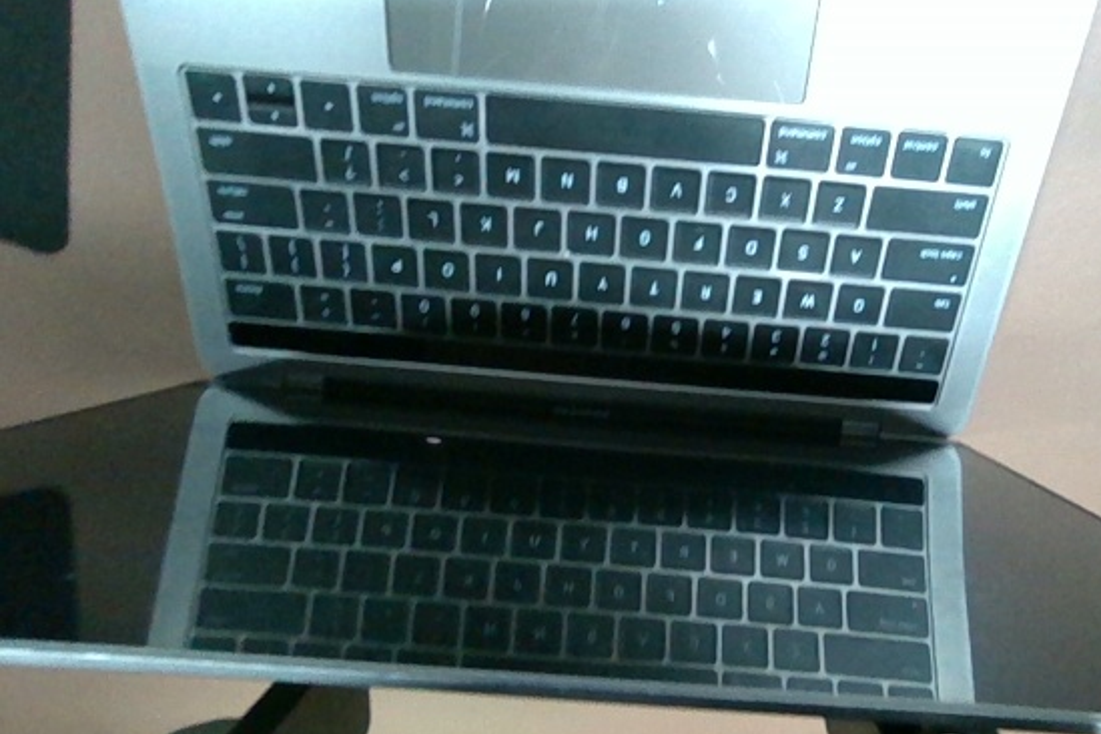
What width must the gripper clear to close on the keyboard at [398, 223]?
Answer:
9.9 centimetres
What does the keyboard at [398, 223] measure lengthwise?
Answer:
27.1 centimetres
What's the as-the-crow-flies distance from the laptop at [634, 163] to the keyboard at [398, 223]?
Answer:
8.7 centimetres
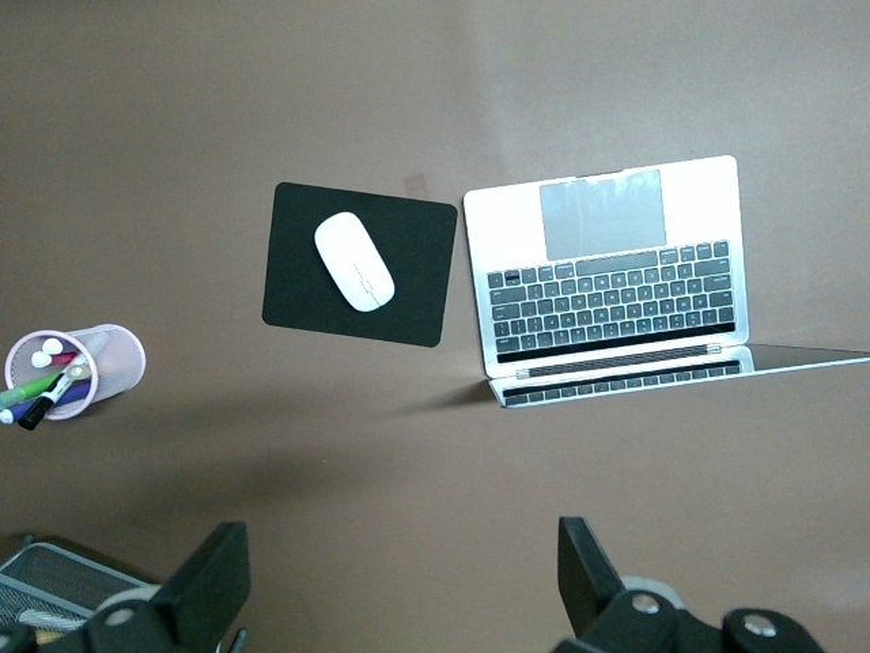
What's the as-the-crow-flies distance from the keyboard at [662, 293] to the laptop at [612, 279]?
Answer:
5.9 centimetres
